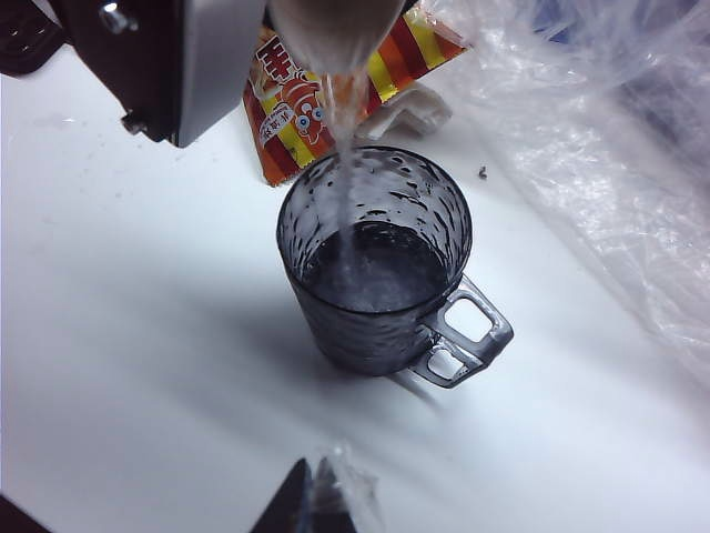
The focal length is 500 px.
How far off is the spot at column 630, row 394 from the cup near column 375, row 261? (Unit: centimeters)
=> 15 centimetres
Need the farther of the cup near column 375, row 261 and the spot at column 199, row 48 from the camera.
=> the cup near column 375, row 261
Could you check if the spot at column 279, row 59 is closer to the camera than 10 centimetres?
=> no
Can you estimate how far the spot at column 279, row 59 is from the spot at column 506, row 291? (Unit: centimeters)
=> 19 centimetres
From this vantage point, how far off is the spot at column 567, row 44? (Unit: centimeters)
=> 27 centimetres
